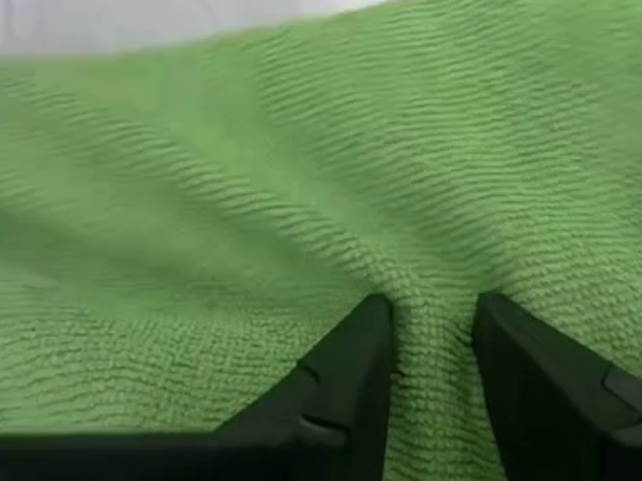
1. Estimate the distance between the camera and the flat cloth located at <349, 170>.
approx. 12.2 cm
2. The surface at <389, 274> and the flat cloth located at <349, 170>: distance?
approx. 2.6 cm
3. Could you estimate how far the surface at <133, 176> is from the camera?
approx. 13.3 cm
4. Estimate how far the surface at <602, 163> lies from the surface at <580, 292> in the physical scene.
approx. 3.1 cm
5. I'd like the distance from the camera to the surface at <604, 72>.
approx. 11.6 cm
